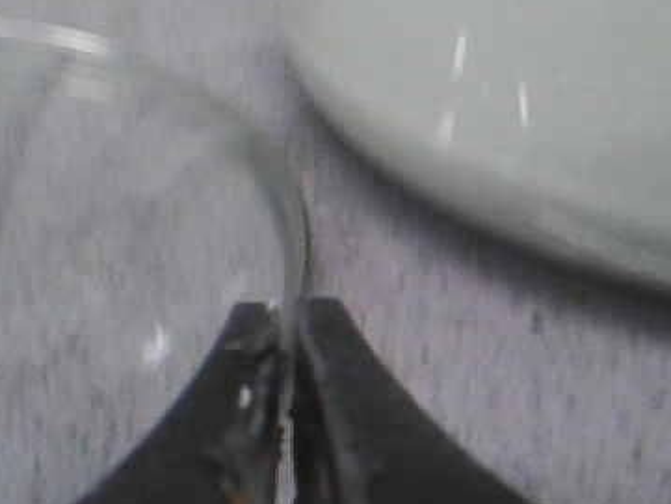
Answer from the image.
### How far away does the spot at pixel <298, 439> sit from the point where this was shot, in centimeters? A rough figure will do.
I'd estimate 11 cm.

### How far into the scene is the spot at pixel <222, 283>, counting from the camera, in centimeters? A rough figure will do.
Its depth is about 23 cm.

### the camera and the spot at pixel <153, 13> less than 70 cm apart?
Yes

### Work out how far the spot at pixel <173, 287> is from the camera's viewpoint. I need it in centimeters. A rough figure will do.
22 cm from the camera.

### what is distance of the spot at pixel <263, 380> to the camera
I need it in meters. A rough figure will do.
0.09 m from the camera.

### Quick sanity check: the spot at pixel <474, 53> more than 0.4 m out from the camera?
No

